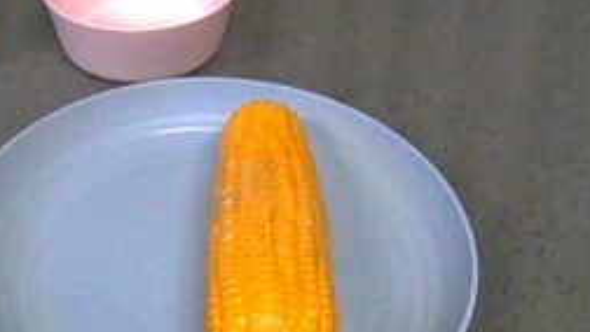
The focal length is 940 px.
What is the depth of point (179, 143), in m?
0.481
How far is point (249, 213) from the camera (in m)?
0.379
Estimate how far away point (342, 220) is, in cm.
42.9
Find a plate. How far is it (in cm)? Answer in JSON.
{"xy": [80, 227], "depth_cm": 43.3}
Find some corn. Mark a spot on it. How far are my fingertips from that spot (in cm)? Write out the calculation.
Where the fingertips would meet: pixel (240, 290), depth: about 10.0 cm
Corn: pixel (272, 302), depth: about 34.0 cm
Ahead = object depth - fingertip depth = 34.0 - 10.0 = 24.0 cm
Right of the fingertips: about 3.1 cm
Down from the fingertips: about 5.8 cm
Total distance = sqrt(ahead^2 + right^2 + down^2) = sqrt(24.0^2 + 3.1^2 + 5.8^2) = 24.9 cm
